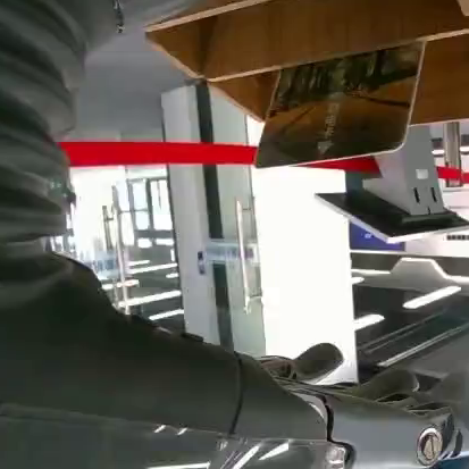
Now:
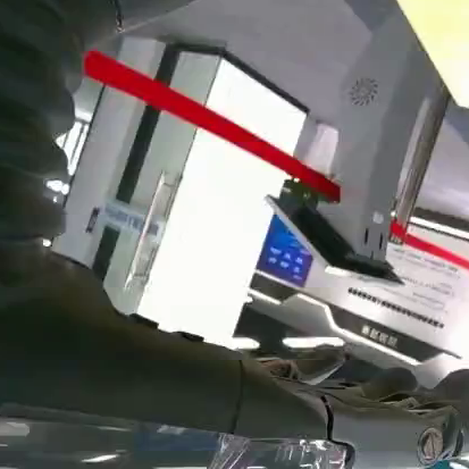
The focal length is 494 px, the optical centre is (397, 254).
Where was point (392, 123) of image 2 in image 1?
hidden
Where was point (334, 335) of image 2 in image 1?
[448, 285]
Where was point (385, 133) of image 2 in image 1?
hidden
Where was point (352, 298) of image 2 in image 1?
[453, 243]
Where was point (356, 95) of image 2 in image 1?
hidden
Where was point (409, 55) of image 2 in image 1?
hidden
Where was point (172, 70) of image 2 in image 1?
[208, 107]
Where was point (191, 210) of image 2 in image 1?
[273, 223]
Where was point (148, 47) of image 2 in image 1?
[181, 94]
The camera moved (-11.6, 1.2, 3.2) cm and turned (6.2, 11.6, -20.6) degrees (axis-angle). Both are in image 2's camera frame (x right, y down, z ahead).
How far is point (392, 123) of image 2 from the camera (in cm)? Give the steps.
Match in image 1: hidden, so can't triangulate
Estimated depth ≈ 146.1 cm
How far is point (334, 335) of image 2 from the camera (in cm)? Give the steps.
Match in image 1: (448, 285)
Lens distortion: small
Corrected for the turn = (448, 285) rotated by (-6.2, -11.6, 20.6) degrees = (326, 337)
Parallax in x = 326 − 334 = -8 px, too small to triangulate
Estimated depth ≈ 850.1 cm
